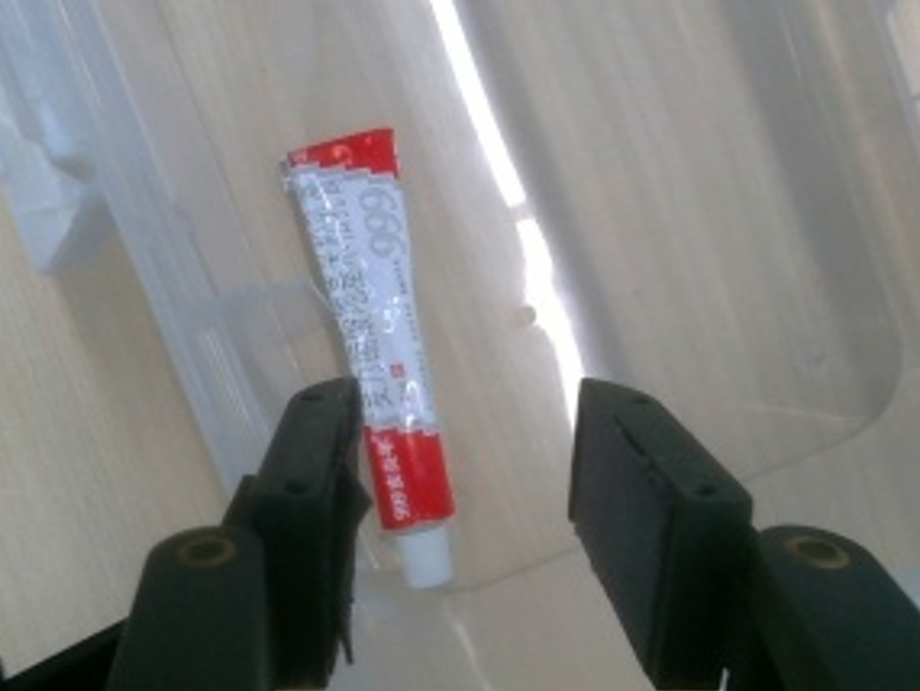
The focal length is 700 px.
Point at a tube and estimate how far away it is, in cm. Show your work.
Position in the image: (343, 169)
Endpoints: (336, 139), (410, 585)
Size in pixels = √((410 − 336)² + (585 − 139)²) = 452 px
Real size ≈ 12.8 cm
Distance = focal length × real size ÷ size in pixels = 700 × 12.8 ÷ 452 = 19.8 cm
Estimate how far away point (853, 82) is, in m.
0.215
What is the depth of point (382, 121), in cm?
21.0
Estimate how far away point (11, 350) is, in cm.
20.9
